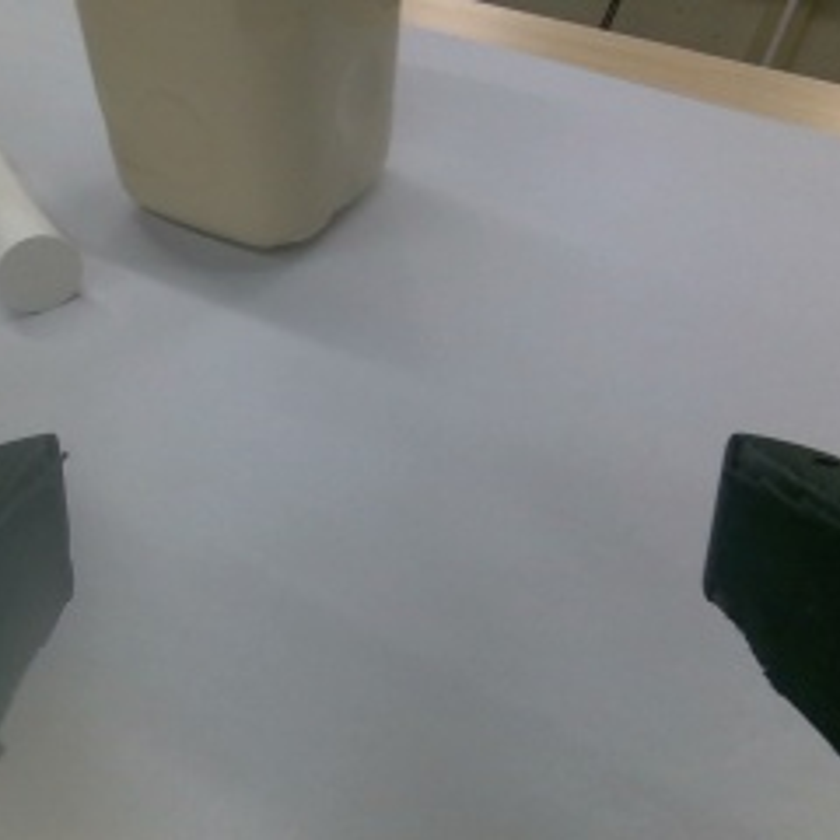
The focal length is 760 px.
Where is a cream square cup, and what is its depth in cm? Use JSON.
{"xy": [239, 110], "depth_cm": 21.5}
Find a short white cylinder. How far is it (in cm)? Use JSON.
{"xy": [8, 222], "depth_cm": 23.3}
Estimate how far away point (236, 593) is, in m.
0.18
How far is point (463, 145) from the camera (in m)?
0.30
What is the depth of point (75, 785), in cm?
14.9
